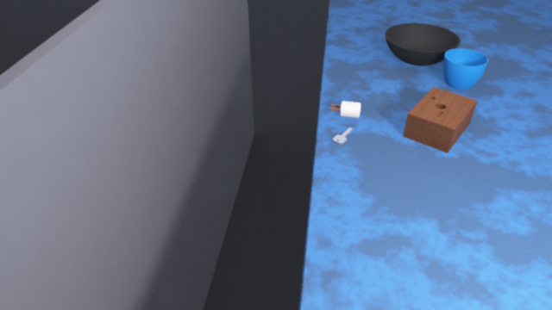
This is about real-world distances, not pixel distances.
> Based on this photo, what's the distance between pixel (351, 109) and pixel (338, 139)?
around 3.0 inches
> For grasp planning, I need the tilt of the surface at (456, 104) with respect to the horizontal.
around 0 degrees
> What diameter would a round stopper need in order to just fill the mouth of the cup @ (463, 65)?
around 3.1 inches
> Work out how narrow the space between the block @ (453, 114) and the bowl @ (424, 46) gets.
around 5.3 inches
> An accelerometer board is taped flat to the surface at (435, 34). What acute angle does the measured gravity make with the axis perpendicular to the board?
around 63 degrees
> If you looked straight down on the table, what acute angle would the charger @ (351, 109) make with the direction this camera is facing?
around 78 degrees
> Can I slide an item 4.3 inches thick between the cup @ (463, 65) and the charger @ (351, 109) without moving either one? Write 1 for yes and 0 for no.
1
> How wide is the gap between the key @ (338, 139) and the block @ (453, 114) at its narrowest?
around 3.4 inches
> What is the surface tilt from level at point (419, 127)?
around 90 degrees
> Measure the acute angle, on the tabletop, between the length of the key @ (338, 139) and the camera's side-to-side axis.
around 53 degrees
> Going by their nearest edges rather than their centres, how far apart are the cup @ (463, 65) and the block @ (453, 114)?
around 3.6 inches
